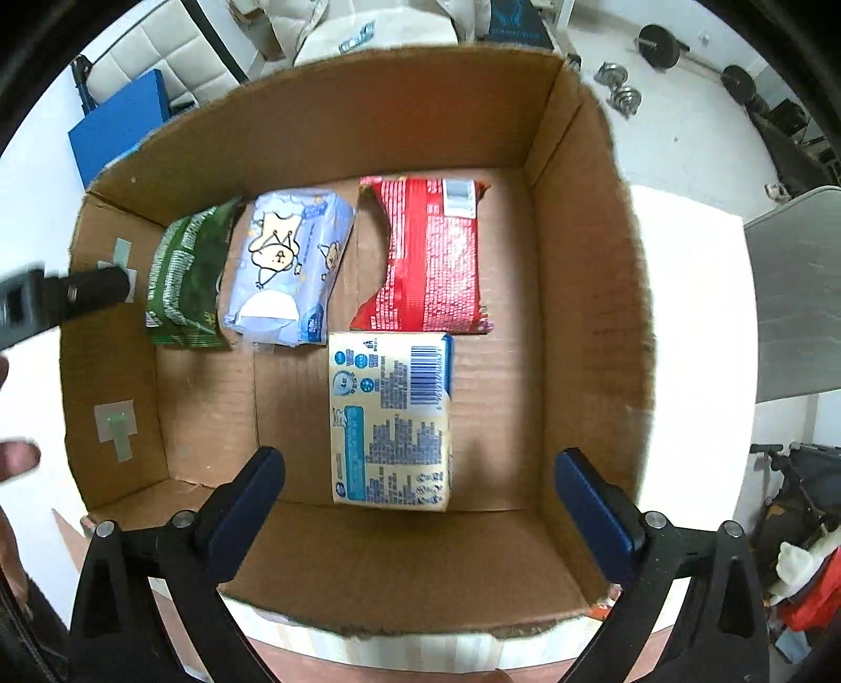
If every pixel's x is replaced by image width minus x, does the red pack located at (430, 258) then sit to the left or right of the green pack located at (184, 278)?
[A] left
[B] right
A
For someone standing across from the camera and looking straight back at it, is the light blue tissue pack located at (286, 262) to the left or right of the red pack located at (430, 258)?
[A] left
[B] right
B
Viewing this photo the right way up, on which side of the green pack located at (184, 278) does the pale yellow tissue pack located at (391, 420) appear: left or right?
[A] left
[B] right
B
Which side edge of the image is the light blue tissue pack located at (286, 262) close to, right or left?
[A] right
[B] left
B
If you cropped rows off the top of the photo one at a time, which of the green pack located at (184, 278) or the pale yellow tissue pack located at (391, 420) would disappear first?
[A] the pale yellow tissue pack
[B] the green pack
B
